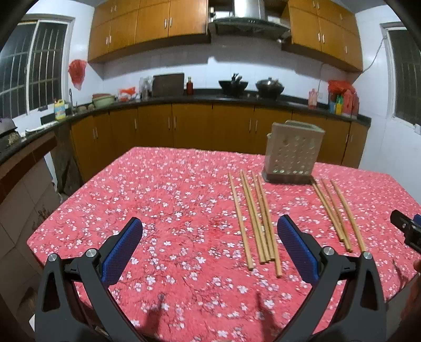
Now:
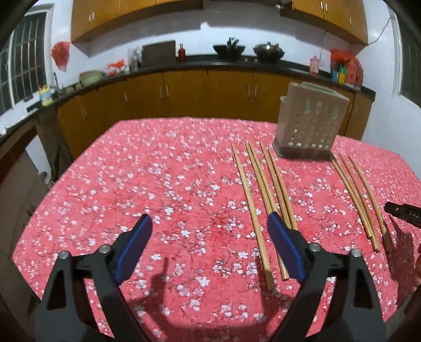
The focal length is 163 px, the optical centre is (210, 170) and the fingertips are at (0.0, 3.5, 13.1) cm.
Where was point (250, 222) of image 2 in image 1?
[237, 224]
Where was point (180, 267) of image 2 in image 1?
[184, 250]
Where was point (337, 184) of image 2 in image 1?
[314, 201]
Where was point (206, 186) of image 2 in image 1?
[206, 200]
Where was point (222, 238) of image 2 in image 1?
[216, 233]
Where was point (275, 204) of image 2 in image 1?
[258, 214]
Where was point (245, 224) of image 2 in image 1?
[233, 225]
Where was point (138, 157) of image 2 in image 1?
[153, 177]
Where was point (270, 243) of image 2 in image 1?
[251, 239]
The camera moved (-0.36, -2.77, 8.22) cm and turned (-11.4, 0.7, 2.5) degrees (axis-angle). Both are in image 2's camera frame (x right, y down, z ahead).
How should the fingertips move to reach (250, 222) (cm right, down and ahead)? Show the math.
Match in image 1: (237, 224)
Lens distortion: small
With the camera's turn undone = (237, 224) rotated by (11.4, -0.7, -2.5) degrees = (235, 189)
Disparity in y = 189 − 222 = -33 px
Pixels from centre = 189 − 170 = 19 px
Depth = (focal length × move down − pixels from centre × move ahead) / disparity = (163 × (-2.77) − 19 × 8.22) / (-33) = (-451.51 − 156.18) / (-33) = -607.69 / (-33) = 18.4 cm
Right of the camera ≈ 4.8 cm
Down from the camera ≈ 6.2 cm
Offset = (right, down, depth) − fingertips = (4.8, 6.2, 18.4) − (0.0, 3.5, 13.1) = (4.8, 2.7, 5.3) cm
Between the fingers? no
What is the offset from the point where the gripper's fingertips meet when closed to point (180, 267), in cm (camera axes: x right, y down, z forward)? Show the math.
Match in image 1: (184, 250)
Lens distortion: too large to triangulate
Depth ≈ 14.2 cm
Right of the camera ≈ -3.0 cm
Down from the camera ≈ 9.8 cm
Offset = (right, down, depth) − fingertips = (-3.0, 9.8, 14.2) − (0.0, 3.5, 13.1) = (-3.0, 6.3, 1.1) cm
Between the fingers? no
